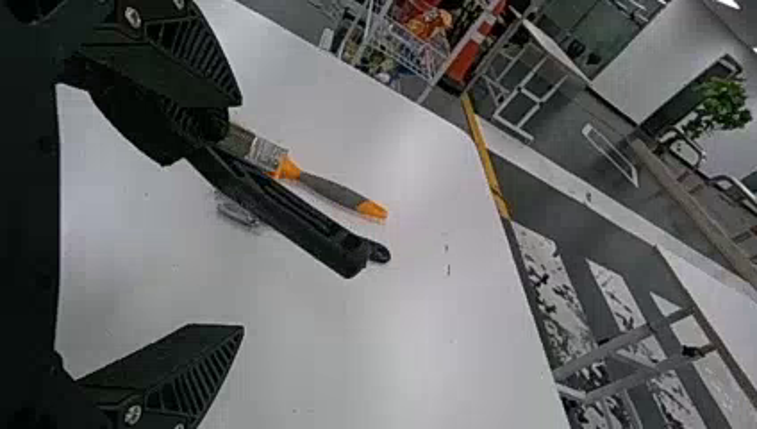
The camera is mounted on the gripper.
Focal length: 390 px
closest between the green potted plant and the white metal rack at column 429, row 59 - The white metal rack.
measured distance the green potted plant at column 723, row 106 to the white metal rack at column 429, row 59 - 6993 mm.
